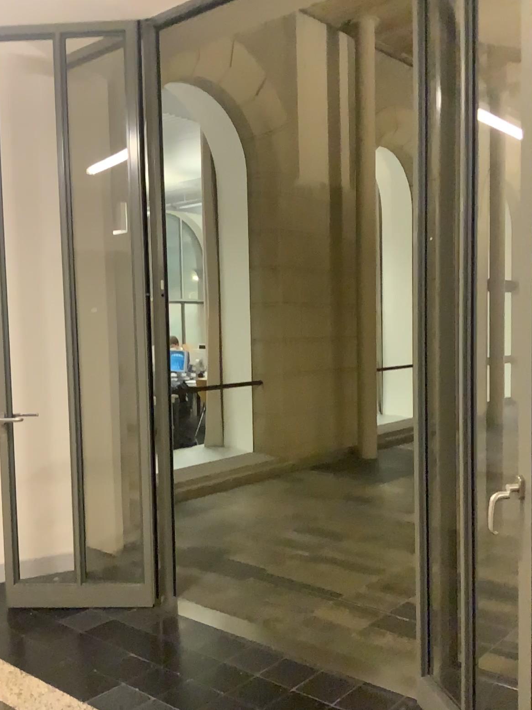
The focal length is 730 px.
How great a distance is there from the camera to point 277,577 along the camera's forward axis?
13.9 feet

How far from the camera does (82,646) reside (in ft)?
11.1

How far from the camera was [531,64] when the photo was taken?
79.1 inches

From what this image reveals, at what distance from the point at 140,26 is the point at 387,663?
3.30 meters

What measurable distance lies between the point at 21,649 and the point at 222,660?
960 millimetres

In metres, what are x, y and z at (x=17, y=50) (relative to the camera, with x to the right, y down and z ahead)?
(-1.47, -1.81, 4.39)

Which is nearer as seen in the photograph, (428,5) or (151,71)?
(428,5)

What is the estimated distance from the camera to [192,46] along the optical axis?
13.7 ft

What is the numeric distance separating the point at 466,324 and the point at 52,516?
2.95 metres

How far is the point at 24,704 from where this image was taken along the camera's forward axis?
2911mm

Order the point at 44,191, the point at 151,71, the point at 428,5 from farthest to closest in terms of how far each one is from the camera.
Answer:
the point at 44,191 → the point at 151,71 → the point at 428,5

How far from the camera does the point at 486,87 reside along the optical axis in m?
2.23

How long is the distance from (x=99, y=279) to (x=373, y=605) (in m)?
2.58

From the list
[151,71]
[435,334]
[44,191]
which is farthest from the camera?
[44,191]

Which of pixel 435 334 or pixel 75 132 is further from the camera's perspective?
pixel 75 132

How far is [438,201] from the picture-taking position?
288 cm

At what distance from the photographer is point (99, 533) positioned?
4.66 m

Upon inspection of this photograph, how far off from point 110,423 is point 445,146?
2.85 meters

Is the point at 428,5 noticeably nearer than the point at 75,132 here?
Yes

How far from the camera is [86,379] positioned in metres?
4.64

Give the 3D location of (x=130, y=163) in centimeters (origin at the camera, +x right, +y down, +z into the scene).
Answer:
(-71, -100, 384)

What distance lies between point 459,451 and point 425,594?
0.66 metres

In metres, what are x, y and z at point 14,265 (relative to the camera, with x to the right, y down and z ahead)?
(-1.50, -0.53, 4.37)
